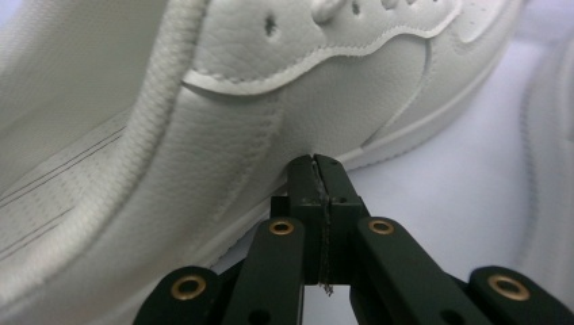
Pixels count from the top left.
Looking at the spot at <356, 267> and the spot at <332, 98>, the camera sits closer to the spot at <356, 267>.
The range offset of the spot at <532, 144> beyond the spot at <347, 215> is 80 millimeters.
Weighing the spot at <362, 213> against the spot at <427, 92> for camera distance, the nearer is the spot at <362, 213>.
From where the picture was taken, the spot at <243, 132> is about 95 millimeters away.
The straight-line distance between the spot at <362, 213> and the spot at <243, 132> is 45 millimeters.
The distance of the spot at <347, 215> from the spot at <427, 92> is about 100 millimeters.
